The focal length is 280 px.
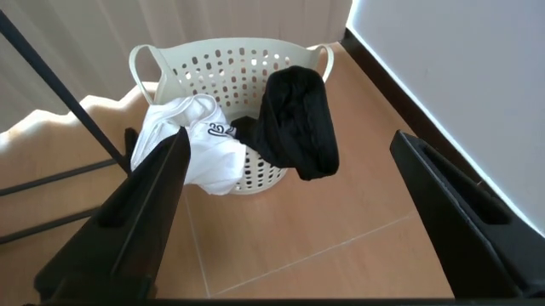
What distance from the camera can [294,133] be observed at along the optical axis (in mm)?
533

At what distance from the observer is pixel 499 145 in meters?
0.76

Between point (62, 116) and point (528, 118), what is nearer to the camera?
point (528, 118)

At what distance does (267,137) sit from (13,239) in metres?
0.78

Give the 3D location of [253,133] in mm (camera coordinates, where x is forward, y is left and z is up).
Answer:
(555, 36, 39)

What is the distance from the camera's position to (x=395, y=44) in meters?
1.00

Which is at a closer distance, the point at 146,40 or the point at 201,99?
the point at 201,99

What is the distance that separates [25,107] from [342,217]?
3.751 ft

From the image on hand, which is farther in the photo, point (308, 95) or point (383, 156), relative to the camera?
point (383, 156)

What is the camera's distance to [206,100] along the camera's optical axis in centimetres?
57.6

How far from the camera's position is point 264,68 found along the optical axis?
33.31 inches

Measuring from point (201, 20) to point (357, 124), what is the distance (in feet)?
2.13

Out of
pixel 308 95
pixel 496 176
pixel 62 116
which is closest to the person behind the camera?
pixel 308 95

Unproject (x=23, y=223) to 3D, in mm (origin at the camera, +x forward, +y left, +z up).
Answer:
(773, 708, -199)

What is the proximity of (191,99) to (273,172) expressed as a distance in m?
0.30

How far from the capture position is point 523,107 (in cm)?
66.8

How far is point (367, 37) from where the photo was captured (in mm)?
1121

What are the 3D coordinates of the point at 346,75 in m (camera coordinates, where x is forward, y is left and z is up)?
(1.121, -0.305, 0.320)

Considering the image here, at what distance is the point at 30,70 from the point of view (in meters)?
0.85

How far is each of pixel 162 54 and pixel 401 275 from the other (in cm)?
83.9

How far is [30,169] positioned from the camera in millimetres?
863

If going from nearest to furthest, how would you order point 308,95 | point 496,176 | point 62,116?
point 308,95
point 496,176
point 62,116

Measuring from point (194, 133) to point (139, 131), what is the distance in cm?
52.9
